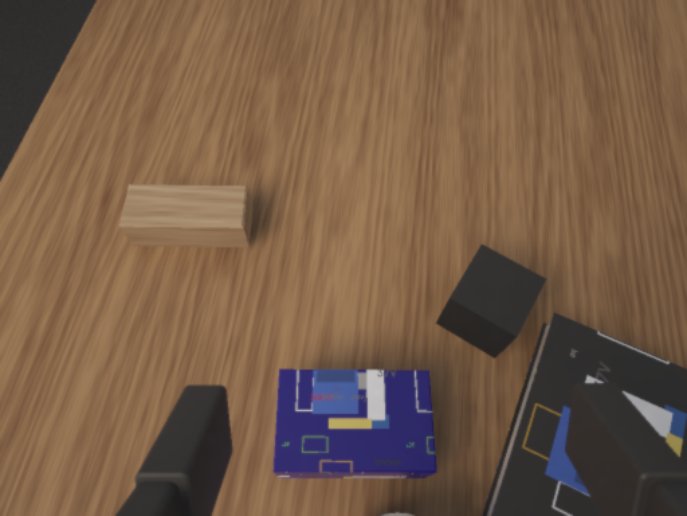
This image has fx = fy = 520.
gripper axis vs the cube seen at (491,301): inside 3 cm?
nope
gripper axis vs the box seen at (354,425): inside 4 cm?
nope
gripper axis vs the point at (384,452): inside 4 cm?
nope
